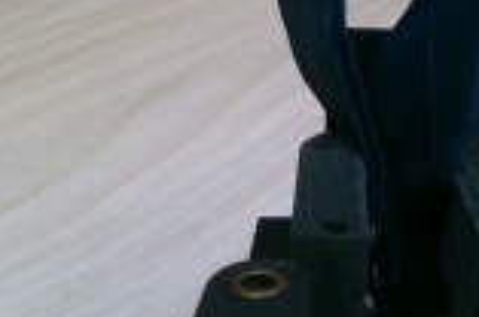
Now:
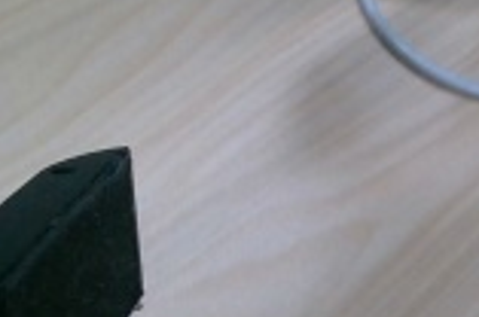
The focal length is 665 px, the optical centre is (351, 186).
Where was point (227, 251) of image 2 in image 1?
out of view
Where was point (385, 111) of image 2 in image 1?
hidden
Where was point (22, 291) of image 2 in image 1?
on the gripper
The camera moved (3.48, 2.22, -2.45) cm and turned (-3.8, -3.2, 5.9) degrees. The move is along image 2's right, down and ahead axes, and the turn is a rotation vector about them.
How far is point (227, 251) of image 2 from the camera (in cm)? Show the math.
Same point in image 1: out of view, so can't triangulate
Estimated depth: about 23.4 cm
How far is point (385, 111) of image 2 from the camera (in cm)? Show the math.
Same point in image 1: hidden, so can't triangulate
Estimated depth: about 26.5 cm
